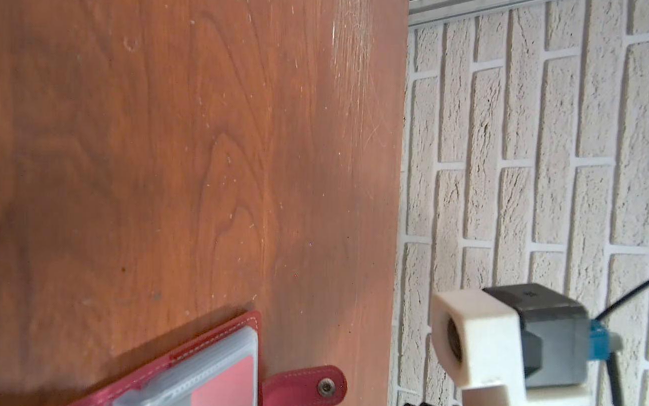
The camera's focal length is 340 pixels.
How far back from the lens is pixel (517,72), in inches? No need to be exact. 24
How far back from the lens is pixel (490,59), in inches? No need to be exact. 24
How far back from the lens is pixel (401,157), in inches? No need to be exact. 23
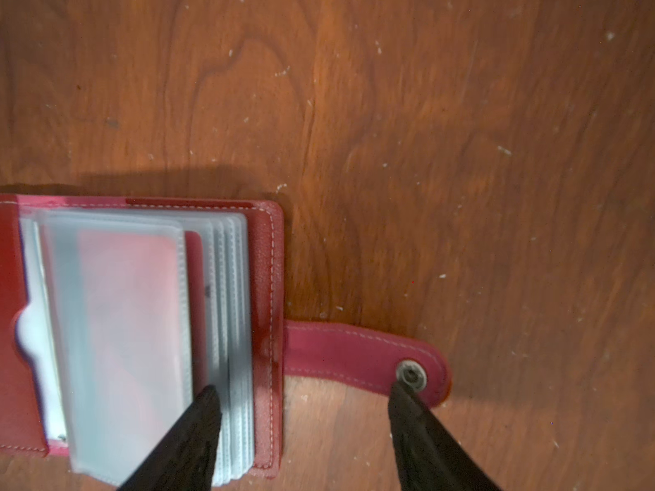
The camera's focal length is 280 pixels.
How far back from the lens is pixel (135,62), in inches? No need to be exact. 4
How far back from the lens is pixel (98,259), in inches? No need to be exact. 3
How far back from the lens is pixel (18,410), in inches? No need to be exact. 4
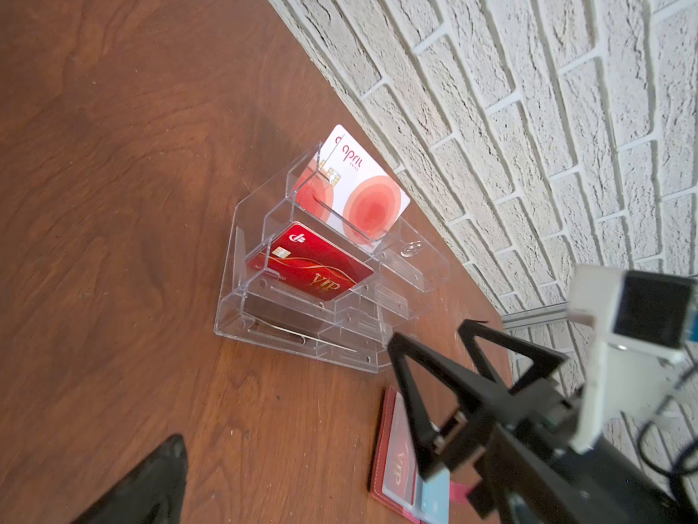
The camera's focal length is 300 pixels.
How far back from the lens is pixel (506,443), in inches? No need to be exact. 3
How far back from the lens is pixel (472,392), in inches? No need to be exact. 6
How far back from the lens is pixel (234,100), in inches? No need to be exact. 12
